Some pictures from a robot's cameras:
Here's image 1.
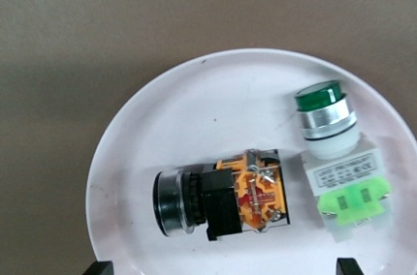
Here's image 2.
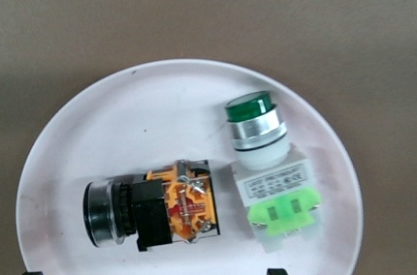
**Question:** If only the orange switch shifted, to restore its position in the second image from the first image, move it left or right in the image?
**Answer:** left

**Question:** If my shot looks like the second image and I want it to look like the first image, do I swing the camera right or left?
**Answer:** left

